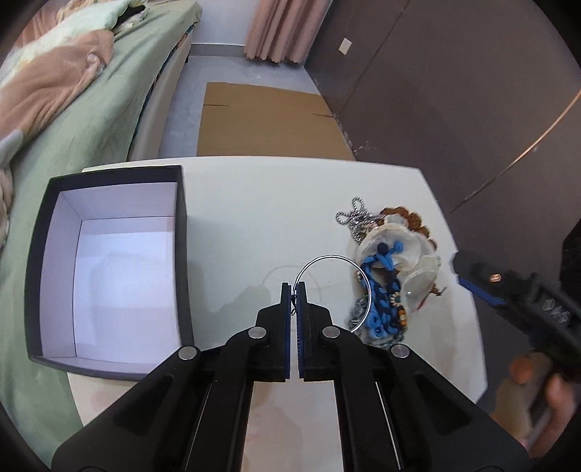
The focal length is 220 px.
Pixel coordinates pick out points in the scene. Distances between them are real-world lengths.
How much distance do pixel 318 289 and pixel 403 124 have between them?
2.618 feet

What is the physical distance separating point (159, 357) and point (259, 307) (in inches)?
3.29

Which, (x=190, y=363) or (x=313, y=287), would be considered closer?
(x=190, y=363)

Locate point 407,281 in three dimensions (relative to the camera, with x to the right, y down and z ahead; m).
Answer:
(0.094, 0.039, 0.159)

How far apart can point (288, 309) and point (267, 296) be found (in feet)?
0.220

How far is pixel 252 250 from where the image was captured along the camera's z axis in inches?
6.85

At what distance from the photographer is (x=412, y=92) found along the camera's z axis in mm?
616

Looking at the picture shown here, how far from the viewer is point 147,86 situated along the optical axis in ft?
1.143

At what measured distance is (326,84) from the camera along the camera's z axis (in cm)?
113.2

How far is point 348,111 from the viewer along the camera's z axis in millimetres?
993

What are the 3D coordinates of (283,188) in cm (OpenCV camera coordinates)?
(-0.7, -4.2, 20.9)

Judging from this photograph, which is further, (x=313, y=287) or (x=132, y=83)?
(x=132, y=83)

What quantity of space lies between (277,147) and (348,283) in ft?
2.598

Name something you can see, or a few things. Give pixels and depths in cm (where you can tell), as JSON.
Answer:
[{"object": "dark wall", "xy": [453, 90], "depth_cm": 45.6}, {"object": "open black box", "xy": [108, 268], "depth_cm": 12.6}, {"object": "thin silver hoop", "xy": [335, 259]}, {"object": "white table", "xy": [254, 203], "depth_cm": 19.2}]

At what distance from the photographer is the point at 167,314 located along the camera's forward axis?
0.430 ft

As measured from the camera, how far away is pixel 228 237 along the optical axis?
0.172 metres

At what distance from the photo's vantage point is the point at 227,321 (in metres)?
0.145

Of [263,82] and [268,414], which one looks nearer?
[268,414]
